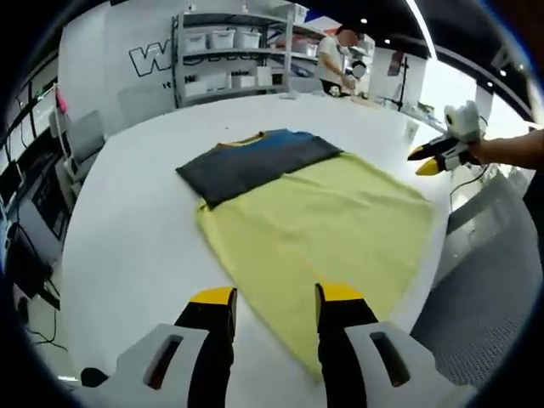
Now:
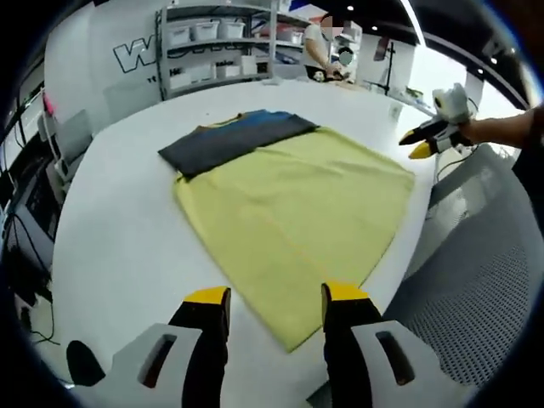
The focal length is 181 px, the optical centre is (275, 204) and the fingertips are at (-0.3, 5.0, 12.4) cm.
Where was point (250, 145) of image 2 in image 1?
[276, 171]
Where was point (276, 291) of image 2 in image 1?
[306, 328]
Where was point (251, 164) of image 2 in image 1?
[278, 193]
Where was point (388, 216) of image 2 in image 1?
[410, 251]
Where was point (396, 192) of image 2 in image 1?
[418, 225]
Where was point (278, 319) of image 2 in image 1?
[307, 353]
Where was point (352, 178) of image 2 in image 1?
[377, 211]
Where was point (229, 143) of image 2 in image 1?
[254, 167]
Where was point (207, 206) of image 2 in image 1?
[235, 240]
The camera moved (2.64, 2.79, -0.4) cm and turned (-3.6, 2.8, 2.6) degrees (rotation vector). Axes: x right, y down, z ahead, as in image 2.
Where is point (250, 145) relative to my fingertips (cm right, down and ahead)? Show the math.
Match in image 1: (276, 171)
Lens distortion: too large to triangulate
Depth by eye ~ 30.9 cm
Right of the camera ~ -4.5 cm
Down from the camera ~ -10.4 cm
From the fingertips = (right, down, depth) - fingertips = (-4.5, -10.4, 30.9) - (-0.3, 5.0, 12.4) = (-4.2, -15.4, 18.5) cm
If I closed now, would that point be between the fingertips? no
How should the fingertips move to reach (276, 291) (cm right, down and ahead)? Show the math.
Match in image 1: (306, 328)
Lens distortion: too large to triangulate
Depth by eye ~ 14.3 cm
Right of the camera ~ 0.1 cm
Down from the camera ~ 7.6 cm
From the fingertips = (right, down, depth) - fingertips = (0.1, 7.6, 14.3) - (-0.3, 5.0, 12.4) = (0.4, 2.6, 1.9) cm
If I closed now, would that point be between the fingertips? no
